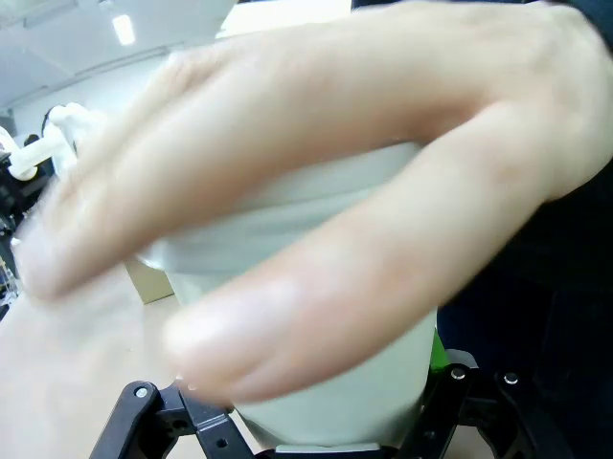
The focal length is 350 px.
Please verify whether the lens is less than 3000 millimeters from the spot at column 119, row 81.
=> No
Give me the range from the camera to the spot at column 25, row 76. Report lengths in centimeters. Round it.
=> 333
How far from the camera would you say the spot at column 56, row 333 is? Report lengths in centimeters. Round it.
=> 42
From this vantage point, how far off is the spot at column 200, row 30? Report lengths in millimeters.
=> 4661
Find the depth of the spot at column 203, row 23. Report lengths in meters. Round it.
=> 4.34
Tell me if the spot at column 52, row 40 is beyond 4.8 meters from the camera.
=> No
